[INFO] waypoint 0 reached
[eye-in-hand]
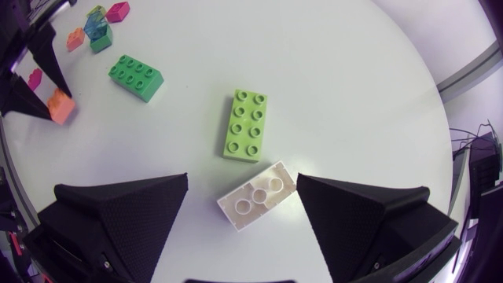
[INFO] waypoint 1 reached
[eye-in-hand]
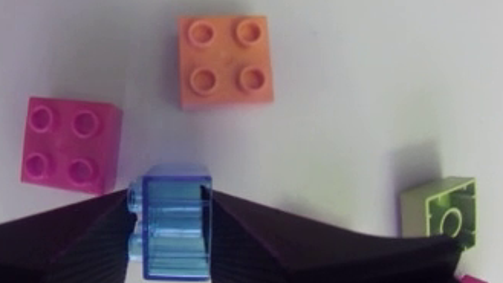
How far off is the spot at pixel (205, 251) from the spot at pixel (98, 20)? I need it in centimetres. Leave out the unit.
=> 9.7
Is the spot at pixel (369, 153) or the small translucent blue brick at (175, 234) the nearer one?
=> small translucent blue brick at (175, 234)
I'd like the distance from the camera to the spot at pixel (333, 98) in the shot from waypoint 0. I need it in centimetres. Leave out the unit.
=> 19.9
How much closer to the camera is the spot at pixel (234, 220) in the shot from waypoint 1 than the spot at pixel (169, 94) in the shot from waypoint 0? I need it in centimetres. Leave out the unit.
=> 9.8
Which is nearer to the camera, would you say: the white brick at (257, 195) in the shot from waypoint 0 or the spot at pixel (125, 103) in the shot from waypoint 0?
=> white brick at (257, 195) in the shot from waypoint 0
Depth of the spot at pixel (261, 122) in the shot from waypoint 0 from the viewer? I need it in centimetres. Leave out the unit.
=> 15.6
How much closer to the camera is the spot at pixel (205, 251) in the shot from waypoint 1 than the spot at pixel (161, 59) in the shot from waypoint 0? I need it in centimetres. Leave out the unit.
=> 8.2
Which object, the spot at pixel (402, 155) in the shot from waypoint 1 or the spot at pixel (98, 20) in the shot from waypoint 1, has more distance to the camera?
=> spot at pixel (402, 155) in the shot from waypoint 1
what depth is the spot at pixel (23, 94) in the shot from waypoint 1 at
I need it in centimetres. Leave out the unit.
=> 11.7
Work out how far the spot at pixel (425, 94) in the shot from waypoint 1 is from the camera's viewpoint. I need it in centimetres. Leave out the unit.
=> 14.8
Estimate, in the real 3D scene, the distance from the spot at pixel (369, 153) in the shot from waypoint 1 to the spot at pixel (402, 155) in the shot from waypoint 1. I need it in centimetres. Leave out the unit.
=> 1.8
